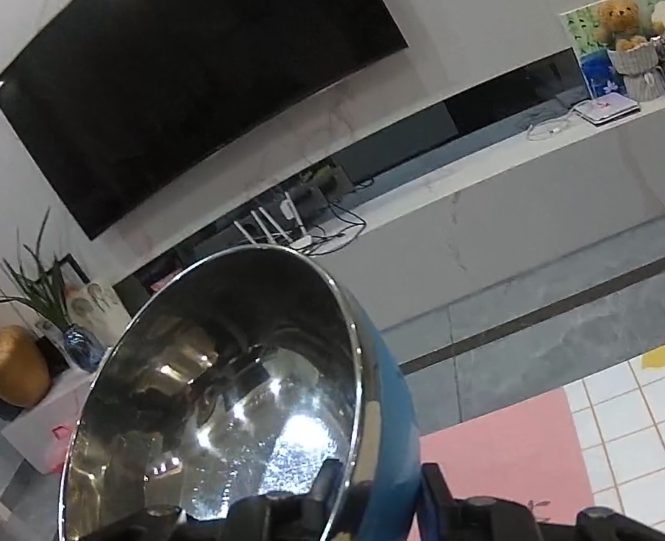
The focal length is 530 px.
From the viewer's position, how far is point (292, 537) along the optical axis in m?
0.088

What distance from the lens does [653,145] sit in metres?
1.223

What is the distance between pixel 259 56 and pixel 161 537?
1508 millimetres

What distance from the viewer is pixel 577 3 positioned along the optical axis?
131.5 cm

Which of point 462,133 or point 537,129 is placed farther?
point 462,133

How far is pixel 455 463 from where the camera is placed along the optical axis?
0.478 metres

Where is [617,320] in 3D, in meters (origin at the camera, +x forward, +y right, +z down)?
(1.087, 0.636, 0.097)

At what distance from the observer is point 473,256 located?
1.449 metres

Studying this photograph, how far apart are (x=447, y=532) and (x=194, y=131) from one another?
1.600 m

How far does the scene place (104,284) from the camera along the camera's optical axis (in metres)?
1.937

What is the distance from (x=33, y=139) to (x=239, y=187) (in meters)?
0.756

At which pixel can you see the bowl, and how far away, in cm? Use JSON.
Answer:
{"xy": [240, 395], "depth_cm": 17.6}

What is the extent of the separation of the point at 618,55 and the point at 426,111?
0.595 metres

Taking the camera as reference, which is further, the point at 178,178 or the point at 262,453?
the point at 178,178

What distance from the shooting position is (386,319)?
1569 mm

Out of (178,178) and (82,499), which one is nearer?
(82,499)

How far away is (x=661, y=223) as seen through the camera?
4.221ft

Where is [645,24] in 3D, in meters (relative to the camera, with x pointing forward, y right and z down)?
(1.238, 0.860, -0.744)
